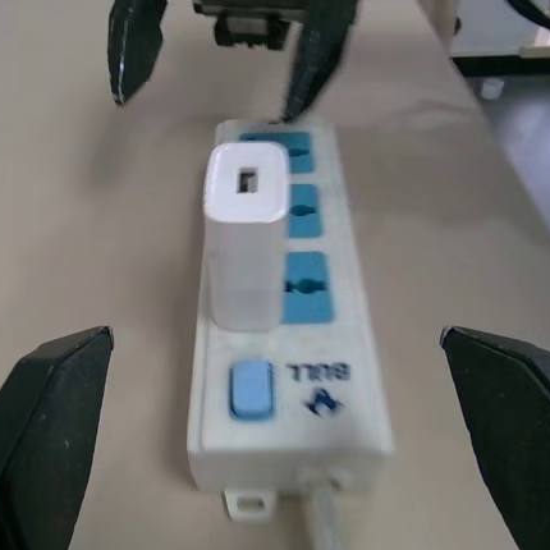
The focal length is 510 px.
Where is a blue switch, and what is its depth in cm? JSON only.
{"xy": [251, 376], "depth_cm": 14.9}
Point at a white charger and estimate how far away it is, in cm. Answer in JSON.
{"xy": [248, 178], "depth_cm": 14.3}
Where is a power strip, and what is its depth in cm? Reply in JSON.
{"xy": [322, 429], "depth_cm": 14.1}
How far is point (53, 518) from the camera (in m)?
0.071
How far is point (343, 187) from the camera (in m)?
0.205
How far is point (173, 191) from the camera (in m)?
0.257
